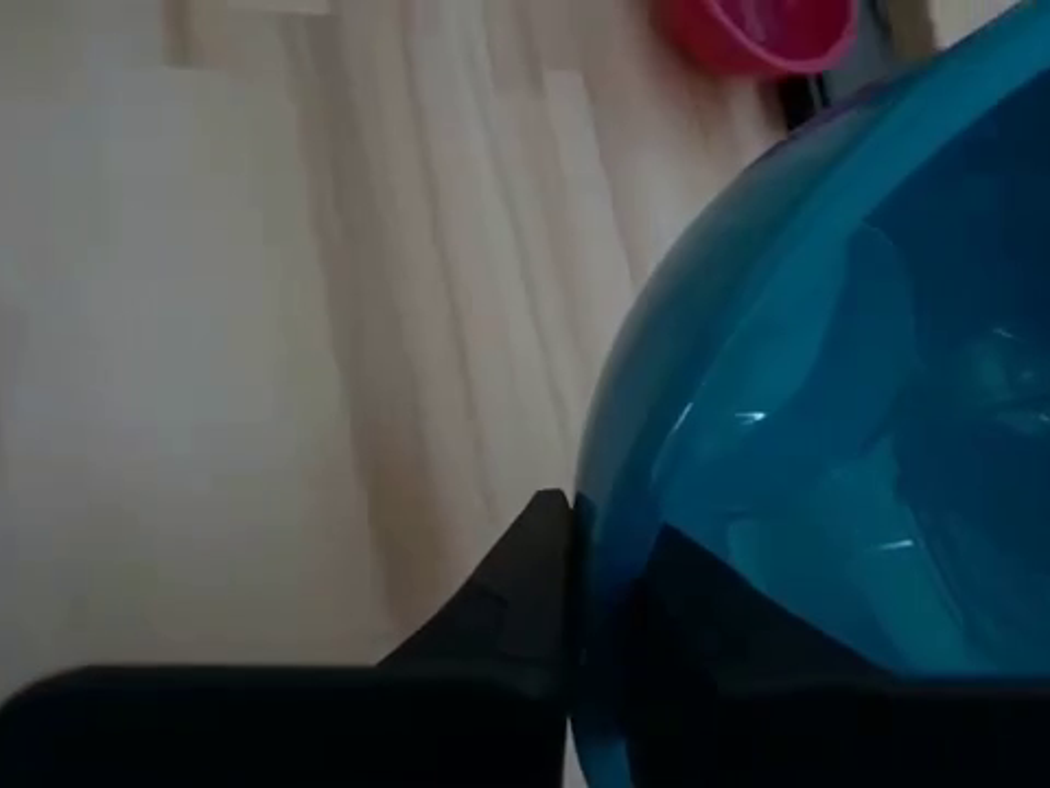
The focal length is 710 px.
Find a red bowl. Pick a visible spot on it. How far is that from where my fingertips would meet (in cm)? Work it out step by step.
Where the fingertips would meet: pixel (582, 519), depth ~ 10.9 cm
Red bowl: pixel (810, 40), depth ~ 36.4 cm
Forward = object depth - fingertip depth = 36.4 - 10.9 = 25.5 cm
Right of the fingertips ~ 14.3 cm
Down from the fingertips ~ -20.3 cm
Straight-line distance = sqrt(forward**2 + right**2 + down**2) = sqrt(25.5**2 + 14.3**2 + (-20.3)**2) = 35.6 cm
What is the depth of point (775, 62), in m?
0.340
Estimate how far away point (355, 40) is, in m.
0.290
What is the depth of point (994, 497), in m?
0.143
